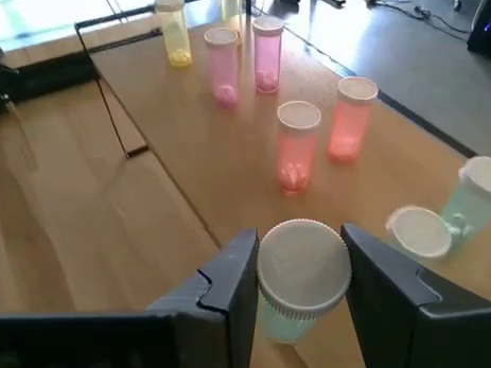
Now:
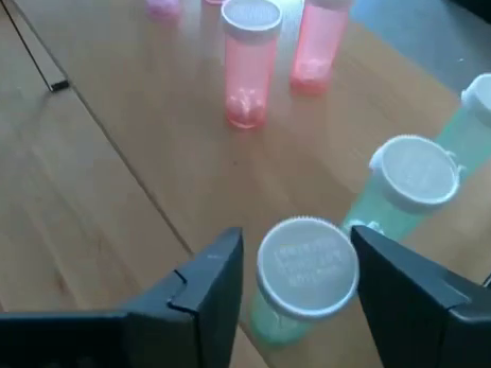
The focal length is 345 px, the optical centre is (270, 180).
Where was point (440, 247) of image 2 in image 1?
hidden
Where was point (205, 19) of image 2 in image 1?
[258, 105]
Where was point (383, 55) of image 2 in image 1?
[404, 131]
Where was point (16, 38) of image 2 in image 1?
[101, 114]
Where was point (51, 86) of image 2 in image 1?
[127, 154]
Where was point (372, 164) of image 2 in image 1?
[387, 226]
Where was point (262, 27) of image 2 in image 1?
[306, 125]
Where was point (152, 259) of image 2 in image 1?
hidden
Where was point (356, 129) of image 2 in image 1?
[382, 194]
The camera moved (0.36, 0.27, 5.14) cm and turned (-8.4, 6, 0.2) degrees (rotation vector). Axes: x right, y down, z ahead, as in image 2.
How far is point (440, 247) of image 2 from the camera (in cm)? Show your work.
Match in image 1: hidden, so can't triangulate
Estimated depth ≈ 16.4 cm
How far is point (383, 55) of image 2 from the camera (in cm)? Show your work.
Match in image 1: (404, 131)
Lens distortion: small
Corrected for the turn = (404, 131) rotated by (8.4, -6, -0.2) degrees = (367, 80)
Shift in y = 80 - 55 = 25 px
Pixels from centre = 80 - 180 = -100 px
Depth = (focal length · move down - pixels from centre · move ahead) / shift = (345 · 0.27 - (-100) · 5.14) / 25 = (93.15 - (-514)) / 25 = 607.15 / 25 = 24.3 cm
